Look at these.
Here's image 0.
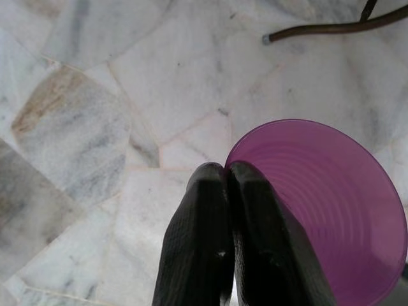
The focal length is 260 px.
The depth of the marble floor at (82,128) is 769 mm.
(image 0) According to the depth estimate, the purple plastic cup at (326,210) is 127 mm from the camera.
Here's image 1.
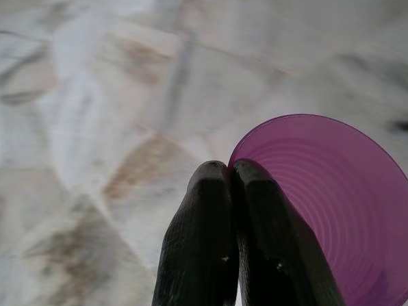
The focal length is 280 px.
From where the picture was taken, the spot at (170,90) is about 909 mm away.
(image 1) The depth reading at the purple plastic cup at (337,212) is 130 mm.
